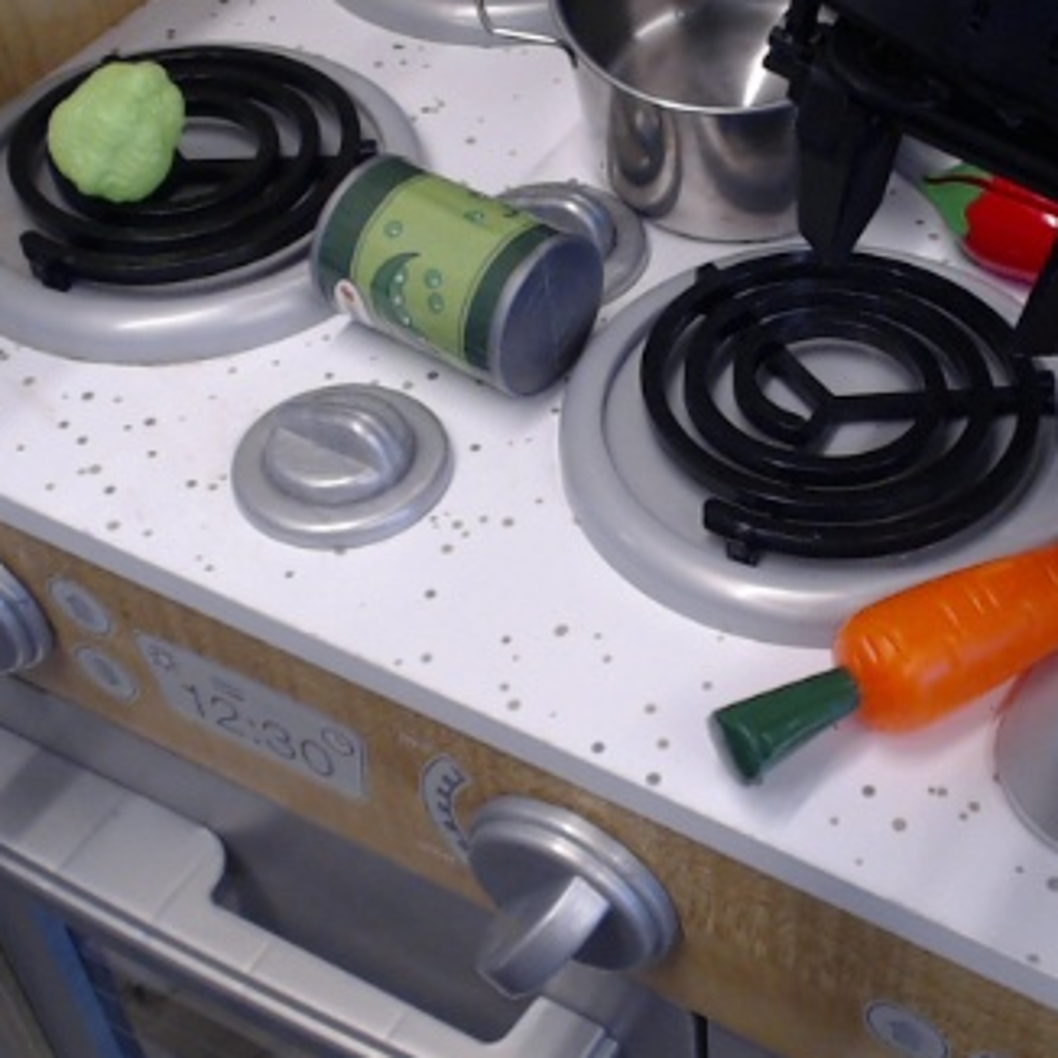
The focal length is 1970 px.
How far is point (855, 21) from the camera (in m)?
0.41
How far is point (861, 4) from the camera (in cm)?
39.2
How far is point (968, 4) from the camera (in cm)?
37.5
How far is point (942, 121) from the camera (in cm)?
40.7
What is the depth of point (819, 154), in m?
0.42
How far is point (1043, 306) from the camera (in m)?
0.42
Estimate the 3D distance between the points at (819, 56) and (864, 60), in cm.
0.9
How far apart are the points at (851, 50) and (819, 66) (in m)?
0.008
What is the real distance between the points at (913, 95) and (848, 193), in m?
0.04
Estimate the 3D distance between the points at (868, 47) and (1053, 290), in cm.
6.4
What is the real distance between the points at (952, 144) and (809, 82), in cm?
3.3
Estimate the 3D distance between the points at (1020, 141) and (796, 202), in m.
0.05
